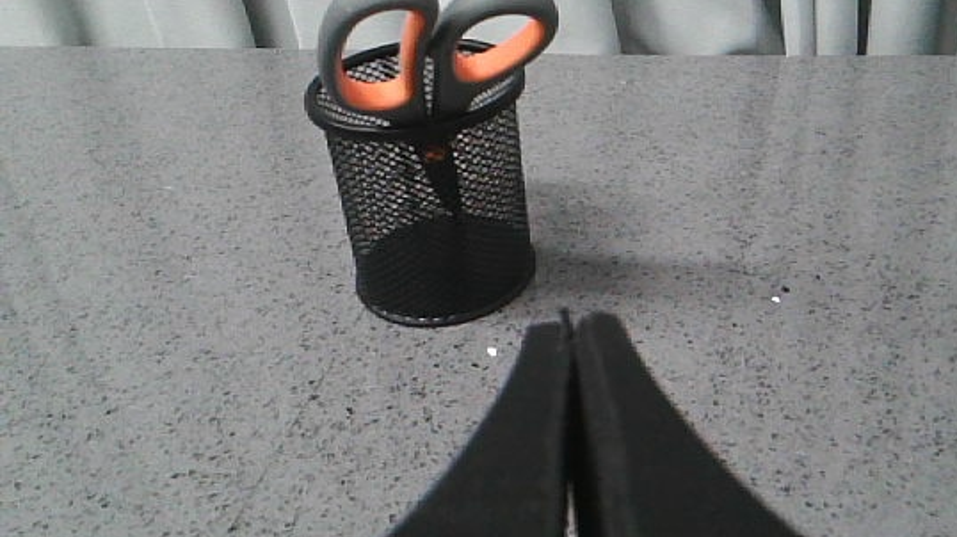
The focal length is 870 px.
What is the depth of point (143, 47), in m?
0.662
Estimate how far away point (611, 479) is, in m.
0.076
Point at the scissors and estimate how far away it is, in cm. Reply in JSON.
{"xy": [465, 70], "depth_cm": 30.9}
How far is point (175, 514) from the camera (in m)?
0.288
